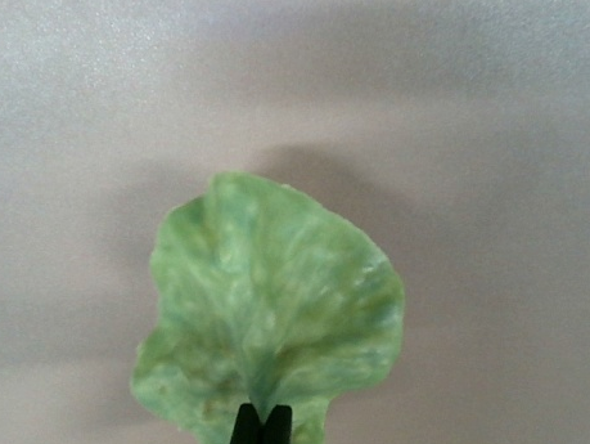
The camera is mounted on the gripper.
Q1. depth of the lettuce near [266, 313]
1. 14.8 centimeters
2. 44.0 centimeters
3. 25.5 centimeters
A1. 1

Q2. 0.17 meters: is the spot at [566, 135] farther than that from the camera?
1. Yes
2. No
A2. 1

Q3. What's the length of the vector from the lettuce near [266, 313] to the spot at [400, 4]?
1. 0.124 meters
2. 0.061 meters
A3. 1

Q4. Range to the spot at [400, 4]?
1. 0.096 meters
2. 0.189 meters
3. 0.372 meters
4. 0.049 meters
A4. 2

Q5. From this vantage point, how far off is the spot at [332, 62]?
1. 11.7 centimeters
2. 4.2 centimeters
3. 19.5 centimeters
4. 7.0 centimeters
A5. 3

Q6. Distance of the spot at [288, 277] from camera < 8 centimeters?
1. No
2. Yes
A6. 1

